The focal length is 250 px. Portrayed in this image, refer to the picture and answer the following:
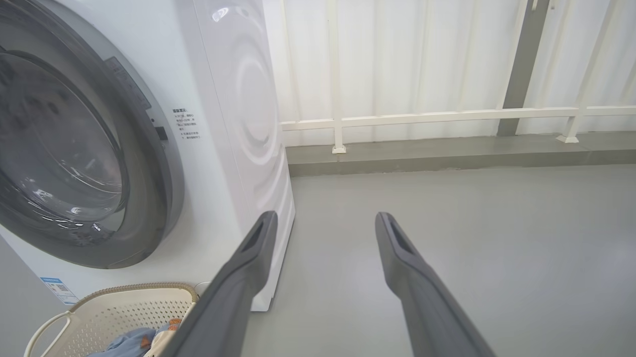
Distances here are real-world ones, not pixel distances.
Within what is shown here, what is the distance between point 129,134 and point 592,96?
5.668 feet

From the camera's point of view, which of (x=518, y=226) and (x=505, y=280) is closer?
(x=505, y=280)

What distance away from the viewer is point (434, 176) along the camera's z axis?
3.771 ft

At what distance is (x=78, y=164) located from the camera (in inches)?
18.72

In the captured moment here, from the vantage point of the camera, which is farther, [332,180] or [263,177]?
[332,180]

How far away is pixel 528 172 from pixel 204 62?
4.403 ft

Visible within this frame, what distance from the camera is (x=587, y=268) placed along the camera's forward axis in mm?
617

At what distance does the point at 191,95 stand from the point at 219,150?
0.09m

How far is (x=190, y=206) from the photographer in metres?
0.44

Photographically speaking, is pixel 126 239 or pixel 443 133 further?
pixel 443 133

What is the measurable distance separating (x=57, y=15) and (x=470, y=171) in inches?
53.35

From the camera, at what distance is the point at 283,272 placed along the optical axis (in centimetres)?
71.6

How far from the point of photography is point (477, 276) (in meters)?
0.63

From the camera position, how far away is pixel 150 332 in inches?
19.66

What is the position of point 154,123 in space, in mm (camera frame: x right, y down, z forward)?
(-239, -80, 366)

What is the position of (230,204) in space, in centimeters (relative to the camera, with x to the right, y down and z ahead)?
(-15.6, 4.6, 43.6)

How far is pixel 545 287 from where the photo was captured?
57.9cm

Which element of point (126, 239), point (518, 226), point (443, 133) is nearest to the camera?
point (126, 239)

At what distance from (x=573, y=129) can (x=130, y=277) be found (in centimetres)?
183.2

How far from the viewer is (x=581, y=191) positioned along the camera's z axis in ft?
3.04

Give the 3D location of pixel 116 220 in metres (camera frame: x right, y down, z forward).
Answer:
(-0.372, 0.078, 0.445)

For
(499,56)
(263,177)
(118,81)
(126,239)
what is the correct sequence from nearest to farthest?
(118,81), (126,239), (263,177), (499,56)

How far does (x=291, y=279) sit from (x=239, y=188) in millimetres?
357
